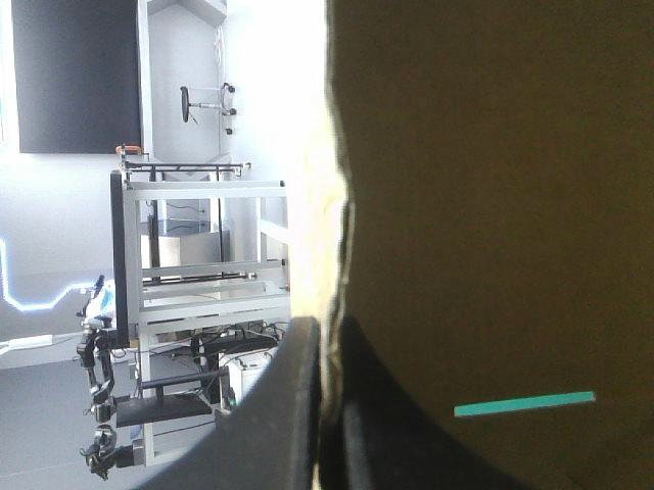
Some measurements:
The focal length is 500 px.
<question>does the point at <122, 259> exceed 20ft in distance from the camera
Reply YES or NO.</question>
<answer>NO.</answer>
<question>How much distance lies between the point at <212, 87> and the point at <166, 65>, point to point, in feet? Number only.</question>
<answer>1.6</answer>
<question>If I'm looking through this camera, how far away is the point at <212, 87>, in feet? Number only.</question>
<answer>17.9</answer>
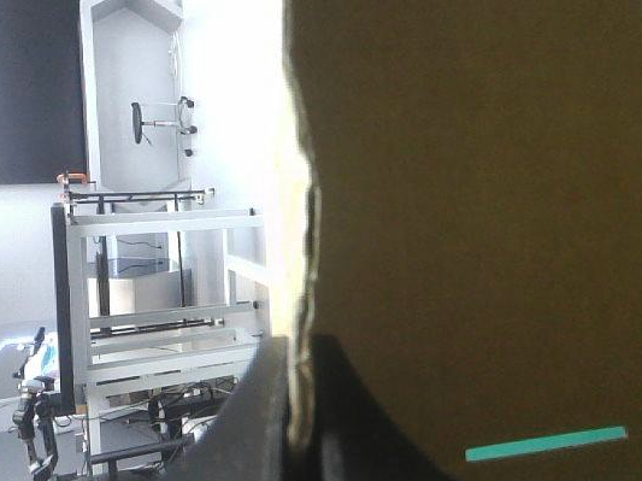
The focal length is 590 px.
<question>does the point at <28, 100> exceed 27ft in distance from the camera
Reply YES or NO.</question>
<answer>NO.</answer>
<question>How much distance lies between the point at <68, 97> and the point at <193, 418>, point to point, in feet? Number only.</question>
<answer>10.0</answer>
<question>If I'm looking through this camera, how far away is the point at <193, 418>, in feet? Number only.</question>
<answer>11.1</answer>
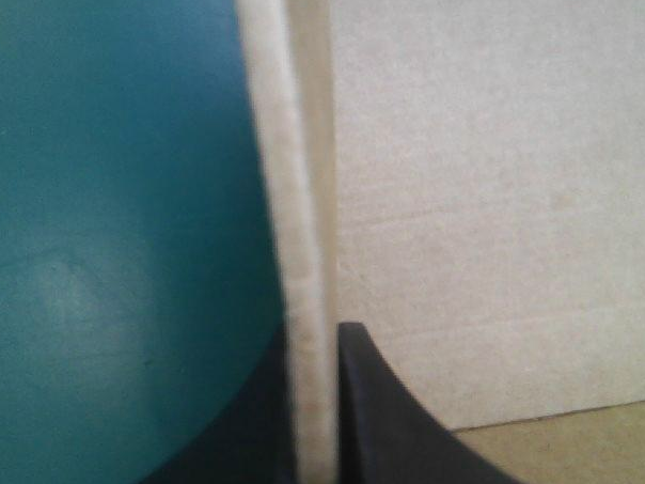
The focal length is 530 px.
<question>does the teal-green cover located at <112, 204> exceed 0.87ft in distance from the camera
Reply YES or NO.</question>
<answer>NO.</answer>
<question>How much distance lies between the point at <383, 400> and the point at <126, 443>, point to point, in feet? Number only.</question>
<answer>0.4</answer>
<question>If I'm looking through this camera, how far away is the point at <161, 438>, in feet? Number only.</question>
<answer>0.6</answer>
